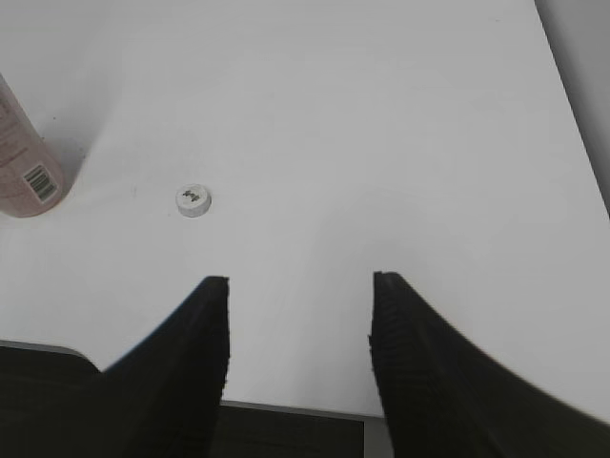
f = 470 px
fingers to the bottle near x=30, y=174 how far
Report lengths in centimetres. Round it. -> 35 centimetres.
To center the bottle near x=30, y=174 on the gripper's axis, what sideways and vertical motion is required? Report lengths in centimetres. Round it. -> 21 centimetres to the left and 6 centimetres down.
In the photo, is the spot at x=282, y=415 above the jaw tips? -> No.
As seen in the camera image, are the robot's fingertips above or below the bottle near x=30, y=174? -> Below.
